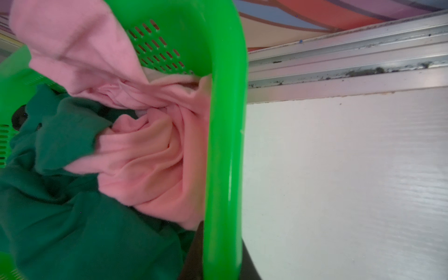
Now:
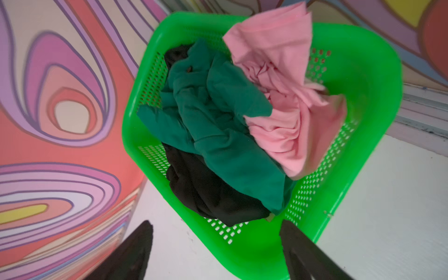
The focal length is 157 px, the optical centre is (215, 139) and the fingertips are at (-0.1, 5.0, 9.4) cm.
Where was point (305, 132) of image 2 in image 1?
[187, 146]
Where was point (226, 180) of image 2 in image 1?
out of view
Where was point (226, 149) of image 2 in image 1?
[64, 237]
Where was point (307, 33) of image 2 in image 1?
[93, 3]
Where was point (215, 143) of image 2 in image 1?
[40, 235]
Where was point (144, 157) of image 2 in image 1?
out of view
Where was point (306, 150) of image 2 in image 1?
[192, 173]
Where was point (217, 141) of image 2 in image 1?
[44, 230]
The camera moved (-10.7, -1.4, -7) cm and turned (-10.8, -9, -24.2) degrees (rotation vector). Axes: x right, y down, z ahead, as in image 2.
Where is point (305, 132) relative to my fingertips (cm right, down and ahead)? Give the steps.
Match in image 1: (187, 146)
Lens distortion: small
Corrected for the turn = (187, 146) rotated by (10.8, 9, 24.2) degrees = (217, 110)
Disparity in x = 217 - 305 = -88 px
Pixels from centre = 217 - 215 = 2 px
Depth = (focal length * move right - pixels from centre * move ahead) / disparity = (157 * (-10.7) - 2 * (-7)) / (-88) = (-1679.9 - (-14)) / (-88) = -1665.9 / (-88) = 18.9 cm
Right of the camera = (x - centre x) * depth / focal length = (305 - 215) * 18.9 / 157 = 10.8 cm
Down from the camera = (y - centre y) * depth / focal length = (132 - 139) * 18.9 / 157 = -0.8 cm
From the fingertips = (right, down, depth) - fingertips = (10.8, -0.8, 18.9) - (-0.1, 5.0, 9.4) = (10.9, -5.8, 9.5) cm
Would the fingertips close on that exact spot? no
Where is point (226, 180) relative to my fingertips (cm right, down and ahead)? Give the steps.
Match in image 1: out of view, so can't triangulate
Depth by eye ≈ 18.9 cm
Right of the camera ≈ 1.4 cm
Down from the camera ≈ 4.6 cm
From the fingertips = (right, down, depth) - fingertips = (1.4, 4.6, 18.9) - (-0.1, 5.0, 9.4) = (1.5, -0.4, 9.5) cm
Would the fingertips close on that exact spot? no
